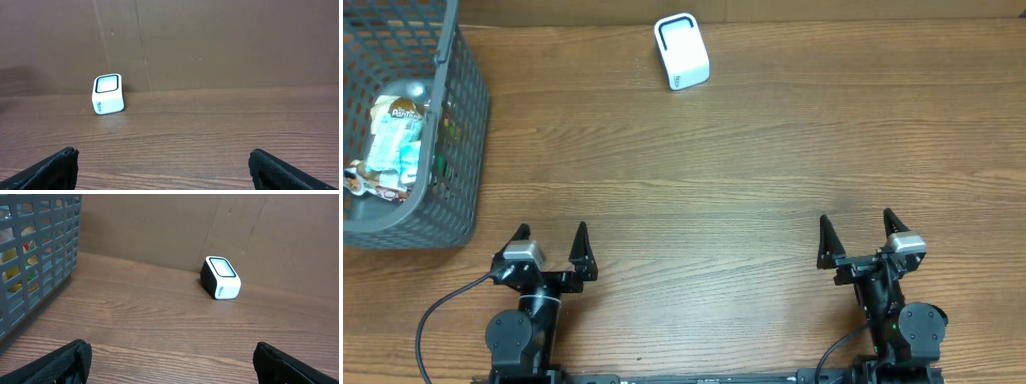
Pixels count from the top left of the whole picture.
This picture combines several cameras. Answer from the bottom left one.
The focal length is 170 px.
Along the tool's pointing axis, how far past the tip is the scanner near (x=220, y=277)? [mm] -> 380 millimeters.
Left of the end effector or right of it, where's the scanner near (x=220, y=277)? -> Easy: right.
